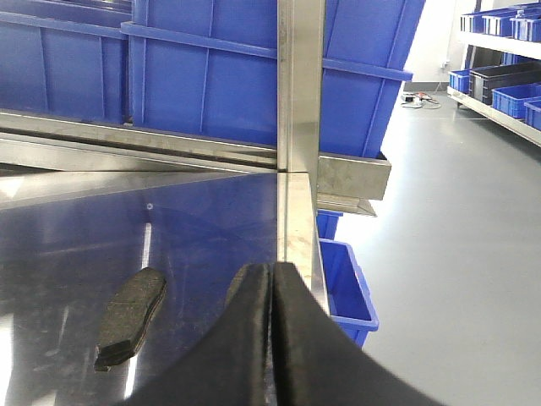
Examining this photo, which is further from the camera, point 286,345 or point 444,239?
point 444,239

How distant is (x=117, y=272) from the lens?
41.5 centimetres

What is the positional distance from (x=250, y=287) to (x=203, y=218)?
43.0 centimetres

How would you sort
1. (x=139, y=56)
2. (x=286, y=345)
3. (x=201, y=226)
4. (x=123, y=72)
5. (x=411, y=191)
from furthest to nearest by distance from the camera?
(x=411, y=191)
(x=123, y=72)
(x=139, y=56)
(x=201, y=226)
(x=286, y=345)

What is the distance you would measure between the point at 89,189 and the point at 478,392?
123.2 centimetres

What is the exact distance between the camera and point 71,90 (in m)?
0.750

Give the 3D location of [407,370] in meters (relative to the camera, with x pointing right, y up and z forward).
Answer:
(0.422, -0.561, 1.318)

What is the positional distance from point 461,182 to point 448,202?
1.146ft

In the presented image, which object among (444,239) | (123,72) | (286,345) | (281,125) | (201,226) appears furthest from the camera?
(444,239)

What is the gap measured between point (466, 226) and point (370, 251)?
1.915ft

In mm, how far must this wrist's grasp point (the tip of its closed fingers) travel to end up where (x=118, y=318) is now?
259

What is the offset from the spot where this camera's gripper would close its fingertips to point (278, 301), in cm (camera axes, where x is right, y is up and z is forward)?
(0.1, 0.4, -2.4)

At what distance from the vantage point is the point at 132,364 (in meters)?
0.311

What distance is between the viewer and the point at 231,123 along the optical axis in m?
0.729

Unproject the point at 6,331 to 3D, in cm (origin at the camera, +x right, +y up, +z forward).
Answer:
(-21.2, -11.4, 33.9)

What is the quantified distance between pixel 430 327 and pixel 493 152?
2145 millimetres

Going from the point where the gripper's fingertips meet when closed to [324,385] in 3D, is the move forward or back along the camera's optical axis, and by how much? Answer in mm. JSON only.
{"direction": "back", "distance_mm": 57}

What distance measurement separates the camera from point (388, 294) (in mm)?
1645

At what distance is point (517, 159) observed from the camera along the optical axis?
3038mm

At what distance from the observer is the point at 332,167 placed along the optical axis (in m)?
0.714

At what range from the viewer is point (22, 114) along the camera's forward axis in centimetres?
68.3

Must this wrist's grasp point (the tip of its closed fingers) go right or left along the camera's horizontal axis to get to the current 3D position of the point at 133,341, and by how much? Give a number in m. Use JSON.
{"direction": "left", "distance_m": 0.105}

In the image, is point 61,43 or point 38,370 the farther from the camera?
point 61,43

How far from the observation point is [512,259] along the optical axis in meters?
1.878

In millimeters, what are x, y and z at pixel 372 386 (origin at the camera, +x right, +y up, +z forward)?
(15, -29, 64)

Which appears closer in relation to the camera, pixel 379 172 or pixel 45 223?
pixel 45 223

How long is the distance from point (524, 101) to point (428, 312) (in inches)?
87.23
